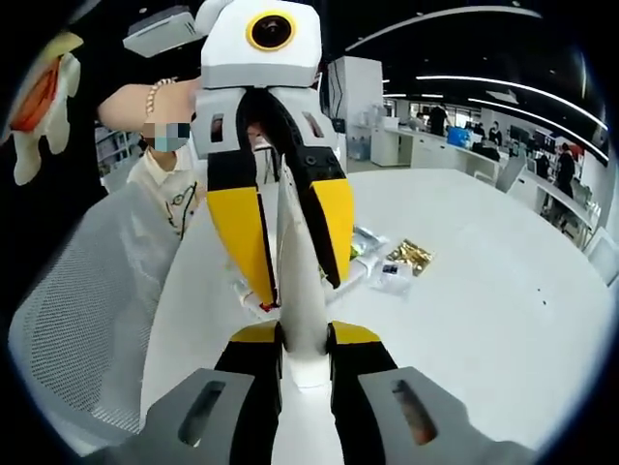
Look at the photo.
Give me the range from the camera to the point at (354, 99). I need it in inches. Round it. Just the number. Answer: 148
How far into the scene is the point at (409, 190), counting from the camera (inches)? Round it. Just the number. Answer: 22
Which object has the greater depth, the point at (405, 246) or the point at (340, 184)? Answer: point at (405, 246)
